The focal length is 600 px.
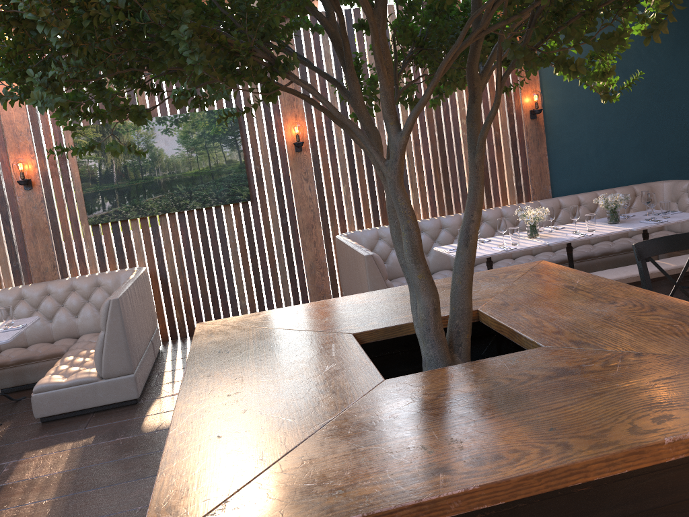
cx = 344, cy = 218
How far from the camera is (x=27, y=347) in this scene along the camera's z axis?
572cm

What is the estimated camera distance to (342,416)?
1568 mm

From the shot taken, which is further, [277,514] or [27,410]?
[27,410]

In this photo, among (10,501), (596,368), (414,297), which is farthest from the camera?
(10,501)

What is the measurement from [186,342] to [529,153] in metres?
4.36

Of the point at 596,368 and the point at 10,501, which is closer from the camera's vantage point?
the point at 596,368

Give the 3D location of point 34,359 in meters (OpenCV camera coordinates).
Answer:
(-2.79, 1.27, 5.37)

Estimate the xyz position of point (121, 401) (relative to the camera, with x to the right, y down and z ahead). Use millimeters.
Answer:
(-1719, 1411, 4587)

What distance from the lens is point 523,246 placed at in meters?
5.22

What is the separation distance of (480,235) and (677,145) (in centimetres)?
288

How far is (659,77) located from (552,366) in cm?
669

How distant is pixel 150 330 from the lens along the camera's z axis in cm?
552

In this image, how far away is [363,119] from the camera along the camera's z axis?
2140 mm

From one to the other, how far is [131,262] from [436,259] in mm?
3227

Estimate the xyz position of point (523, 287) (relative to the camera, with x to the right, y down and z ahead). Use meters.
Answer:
(0.78, 0.30, 2.60)

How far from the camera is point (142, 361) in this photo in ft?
16.3

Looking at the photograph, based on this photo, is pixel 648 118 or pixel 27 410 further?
pixel 648 118

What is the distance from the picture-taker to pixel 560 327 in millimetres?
2017

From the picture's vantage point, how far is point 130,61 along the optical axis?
192cm

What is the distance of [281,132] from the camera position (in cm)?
638

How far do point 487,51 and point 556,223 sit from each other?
4738 millimetres

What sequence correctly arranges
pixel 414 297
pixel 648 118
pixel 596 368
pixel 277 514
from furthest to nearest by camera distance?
pixel 648 118, pixel 414 297, pixel 596 368, pixel 277 514

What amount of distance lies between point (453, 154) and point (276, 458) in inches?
224
